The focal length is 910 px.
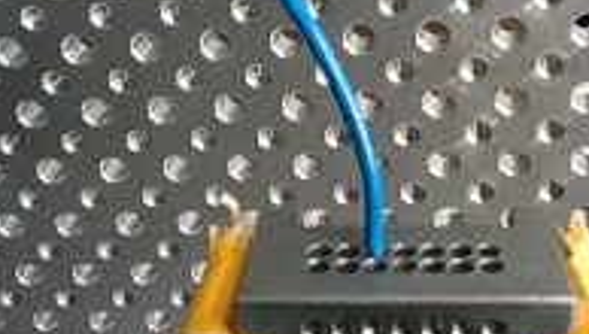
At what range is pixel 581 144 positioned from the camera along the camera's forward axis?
0.246 metres

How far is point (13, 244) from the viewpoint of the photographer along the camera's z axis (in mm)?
309

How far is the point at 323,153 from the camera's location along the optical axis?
10.44 inches

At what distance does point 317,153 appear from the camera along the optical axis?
26.6 cm

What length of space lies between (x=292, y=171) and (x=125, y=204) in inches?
2.21

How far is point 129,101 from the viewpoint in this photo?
0.270m

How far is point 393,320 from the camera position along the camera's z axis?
0.366ft

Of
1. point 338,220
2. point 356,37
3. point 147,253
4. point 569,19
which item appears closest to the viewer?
point 569,19

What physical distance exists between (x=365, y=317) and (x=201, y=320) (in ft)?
0.070

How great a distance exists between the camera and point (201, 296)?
4.89 inches

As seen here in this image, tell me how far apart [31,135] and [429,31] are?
12.4 cm

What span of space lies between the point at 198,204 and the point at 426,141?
7.5 cm

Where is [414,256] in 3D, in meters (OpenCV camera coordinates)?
(0.016, 0.012, 0.120)

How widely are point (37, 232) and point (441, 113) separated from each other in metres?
0.138

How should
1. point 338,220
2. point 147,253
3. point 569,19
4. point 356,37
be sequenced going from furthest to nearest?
1. point 147,253
2. point 338,220
3. point 356,37
4. point 569,19

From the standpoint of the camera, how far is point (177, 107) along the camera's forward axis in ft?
0.879

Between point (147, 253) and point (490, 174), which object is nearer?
point (490, 174)

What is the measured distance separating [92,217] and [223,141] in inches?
2.14

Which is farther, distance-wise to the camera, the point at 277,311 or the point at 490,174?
the point at 490,174

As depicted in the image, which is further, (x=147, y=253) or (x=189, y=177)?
(x=147, y=253)

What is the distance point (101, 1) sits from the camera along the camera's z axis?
0.254m

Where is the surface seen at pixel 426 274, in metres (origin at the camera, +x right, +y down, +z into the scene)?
(0.017, 0.014, 0.115)

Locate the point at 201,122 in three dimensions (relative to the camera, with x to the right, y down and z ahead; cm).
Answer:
(-2.7, -1.3, 26.9)
